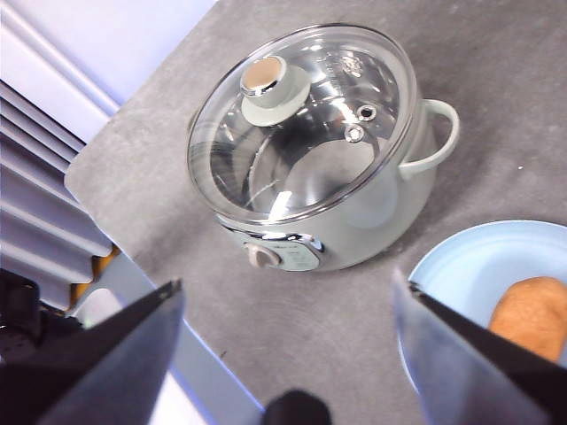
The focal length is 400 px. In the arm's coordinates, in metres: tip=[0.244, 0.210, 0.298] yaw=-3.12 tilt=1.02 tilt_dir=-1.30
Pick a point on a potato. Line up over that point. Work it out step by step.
Potato: pixel (531, 313)
Where the gripper would land: (407, 412)
Error right in the picture ≈ 0.108 m
Error up in the picture ≈ 0.054 m
Picture right, in the arm's axes = (cos(yaw), sin(yaw)) = (cos(-3.12), sin(-3.12)) = (-1.000, -0.022)
Picture up, in the arm's axes = (-sin(yaw), cos(yaw)) = (0.022, -1.000)
Move = error right × picture right + error up × picture up = 0.108 × (-1.000, -0.022) + 0.054 × (0.022, -1.000) = (-0.107, -0.056) m
New position = tip + move = (0.244, 0.210) + (-0.107, -0.056) = (0.137, 0.154) m
Distance to move = √((-0.107)² + (-0.056)²) = 0.121 m
Already lined up (within 0.02 m)? 0.121 ≥ 0.02, so no
